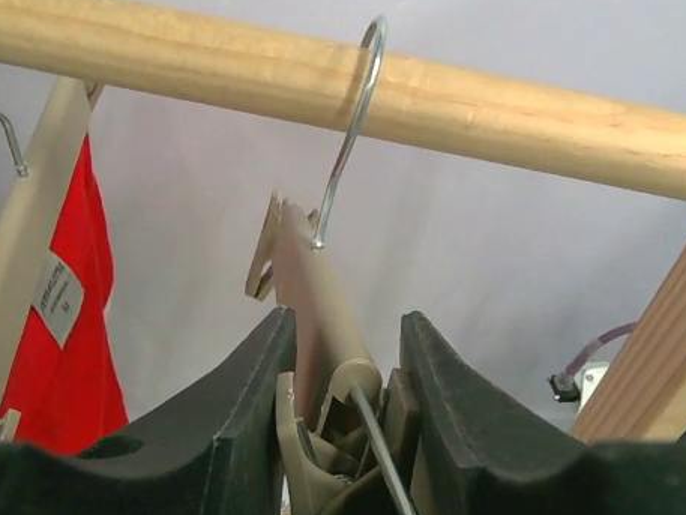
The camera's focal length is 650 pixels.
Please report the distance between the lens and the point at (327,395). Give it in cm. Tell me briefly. About 12.4 centimeters from the camera.
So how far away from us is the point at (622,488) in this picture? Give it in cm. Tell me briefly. Estimated at 3.3 centimeters.
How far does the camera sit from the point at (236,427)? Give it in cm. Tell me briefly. Its depth is about 8.2 centimeters.
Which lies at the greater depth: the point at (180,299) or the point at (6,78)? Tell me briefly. The more distant is the point at (180,299).
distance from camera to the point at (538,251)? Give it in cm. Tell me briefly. Somewhere near 64.5 centimeters.
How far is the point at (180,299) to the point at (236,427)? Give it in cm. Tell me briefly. It comes to 56.1 centimeters.
